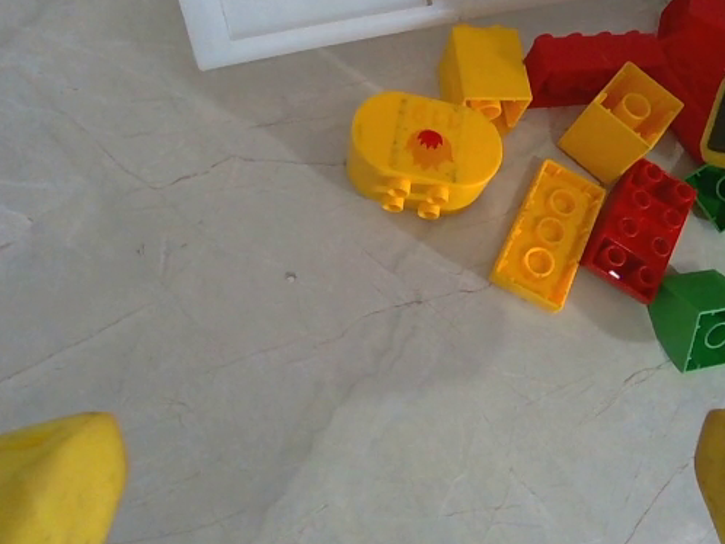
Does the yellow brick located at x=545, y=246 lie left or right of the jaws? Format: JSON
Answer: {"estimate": "right"}
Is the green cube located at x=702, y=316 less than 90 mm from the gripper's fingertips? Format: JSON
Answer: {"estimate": false}
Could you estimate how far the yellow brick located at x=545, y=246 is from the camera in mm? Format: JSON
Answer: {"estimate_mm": 248}
